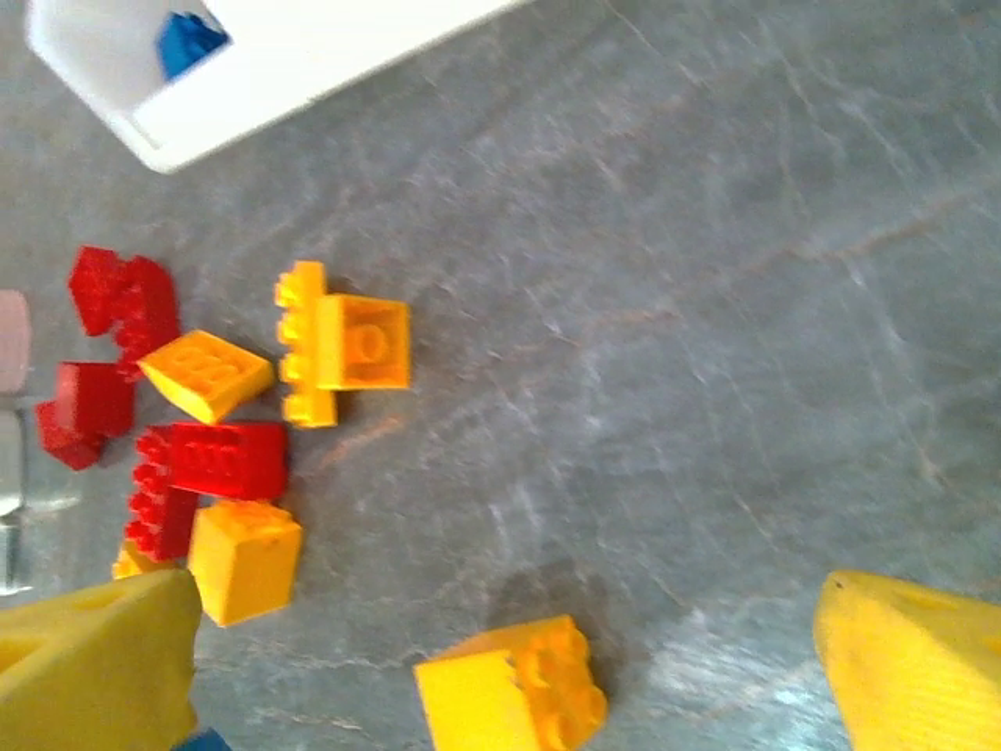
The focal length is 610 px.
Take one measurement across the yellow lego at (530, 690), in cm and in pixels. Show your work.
Actual size ≈ 4.9 cm
Edge pixels: (427, 717), (589, 676)
Apparent size = √((589 − 427)² + (717 − 676)²) = 167 px
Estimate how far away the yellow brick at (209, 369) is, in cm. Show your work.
Actual size ≈ 3.9 cm
Edge pixels: (167, 399), (241, 348)
Apparent size = √((241 − 167)² + (399 − 348)²) = 90 px
Distance = focal length × actual size ÷ apparent size = 610 × 3.9 ÷ 90 = 26.4 cm
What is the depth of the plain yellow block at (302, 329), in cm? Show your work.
Actual size ≈ 6.4 cm
Edge pixels: (297, 262), (311, 425)
Apparent size = √((311 − 297)² + (425 − 262)²) = 164 px
Distance = focal length × actual size ÷ apparent size = 610 × 6.4 ÷ 164 = 23.8 cm
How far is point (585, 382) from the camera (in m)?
0.183
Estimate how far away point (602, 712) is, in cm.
17.2
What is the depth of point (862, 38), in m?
0.141
